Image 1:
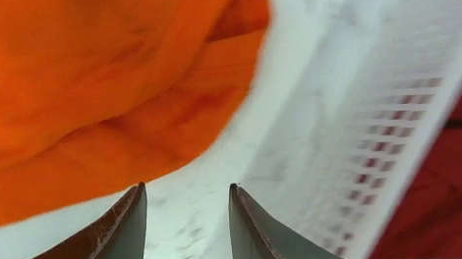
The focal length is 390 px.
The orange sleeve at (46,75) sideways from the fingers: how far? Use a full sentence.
Measured left/right from the fingertips, the orange sleeve at (46,75) sits 7.5 cm to the left.
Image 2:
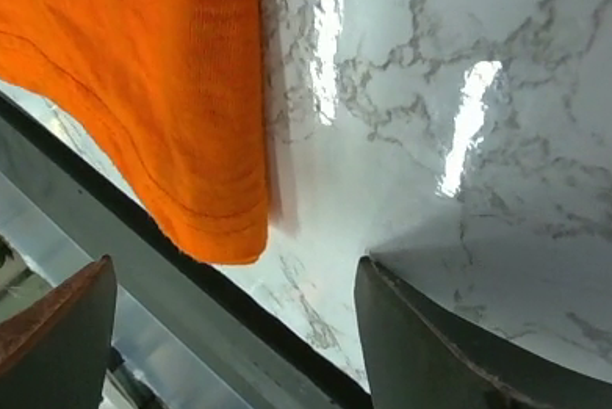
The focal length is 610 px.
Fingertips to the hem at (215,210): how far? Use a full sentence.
Distance from the claw tips to the hem at (215,210) is estimated at 1.6 cm.
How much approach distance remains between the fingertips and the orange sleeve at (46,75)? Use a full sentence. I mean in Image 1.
Ignoring sideways offset, the orange sleeve at (46,75) is ahead of the fingertips along the gripper's axis by 8.1 cm.
